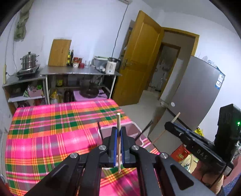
At what distance from the camera does the spot at pixel 41,100 appear? Roughly is fine.

951mm

Find the distance between the woven plaid tablecloth at 45,135 and the camera. Roughly is fine.

305mm

What is the distance between the pink holder at 135,128 and the woven plaid tablecloth at 45,135, measured point to point? Roughly is fine.

409mm

I'd like to know which is nearer the camera: the spot at pixel 181,88 or the pink holder at 135,128.

The pink holder at 135,128

For the log: distance between the spot at pixel 41,100 and the spot at pixel 170,34? Roughly is fine.

3862mm

nearer the camera? the spot at pixel 151,115 or the spot at pixel 172,80

The spot at pixel 151,115

Give the depth of the spot at pixel 49,159 relative to the camera. Roughly is fine.

233mm

